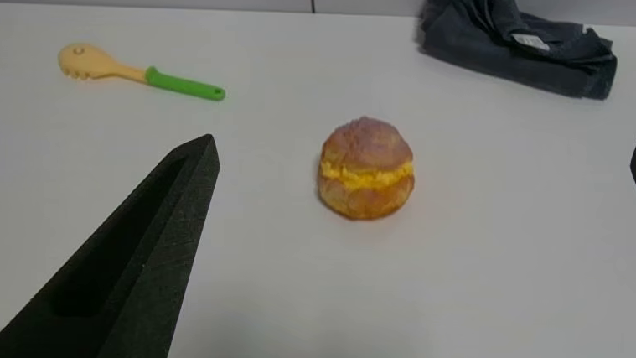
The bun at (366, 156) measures 7 cm across.
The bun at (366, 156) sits 39 cm from the camera.
